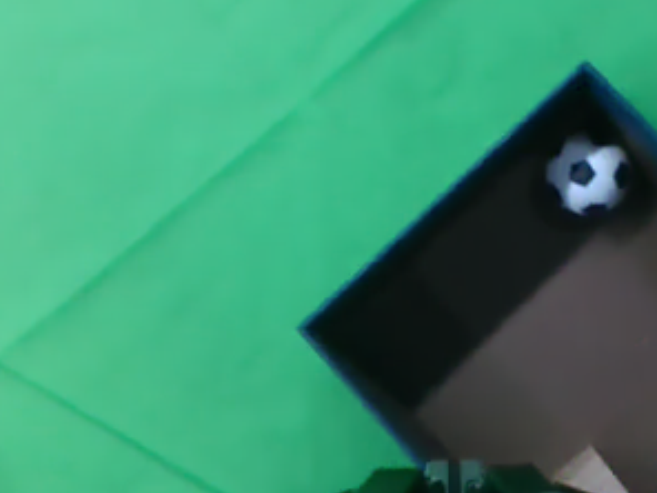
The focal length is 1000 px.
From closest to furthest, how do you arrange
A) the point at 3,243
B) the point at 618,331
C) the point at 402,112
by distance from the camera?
the point at 618,331 → the point at 402,112 → the point at 3,243

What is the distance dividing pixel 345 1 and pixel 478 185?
0.112 meters

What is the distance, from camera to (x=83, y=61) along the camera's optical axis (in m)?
0.476

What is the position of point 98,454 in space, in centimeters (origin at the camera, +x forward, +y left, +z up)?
(45.7, 9.7, -8.9)

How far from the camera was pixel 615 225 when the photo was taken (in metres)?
0.418

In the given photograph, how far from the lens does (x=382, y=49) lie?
45.0 centimetres

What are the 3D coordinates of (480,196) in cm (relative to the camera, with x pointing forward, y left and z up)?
(42.8, -6.5, 2.1)

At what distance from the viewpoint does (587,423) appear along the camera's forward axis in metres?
0.413

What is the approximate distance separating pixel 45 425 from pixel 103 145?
125mm

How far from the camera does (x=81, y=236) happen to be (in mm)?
468

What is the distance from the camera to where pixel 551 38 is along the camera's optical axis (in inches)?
17.14

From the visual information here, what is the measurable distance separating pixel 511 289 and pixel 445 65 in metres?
0.105

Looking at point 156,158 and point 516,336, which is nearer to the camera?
point 516,336

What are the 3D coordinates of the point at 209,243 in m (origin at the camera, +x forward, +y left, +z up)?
(0.457, 0.052, 0.002)

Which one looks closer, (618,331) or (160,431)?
(618,331)

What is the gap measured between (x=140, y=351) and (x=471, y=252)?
151 mm

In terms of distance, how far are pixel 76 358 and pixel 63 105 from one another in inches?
4.49

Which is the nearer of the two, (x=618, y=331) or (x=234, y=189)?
(x=618, y=331)

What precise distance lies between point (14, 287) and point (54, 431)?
0.217ft

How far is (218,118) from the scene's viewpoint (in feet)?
1.514

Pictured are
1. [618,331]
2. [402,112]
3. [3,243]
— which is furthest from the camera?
[3,243]

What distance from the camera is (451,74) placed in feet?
1.453

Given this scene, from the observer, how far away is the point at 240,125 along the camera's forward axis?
0.459 m
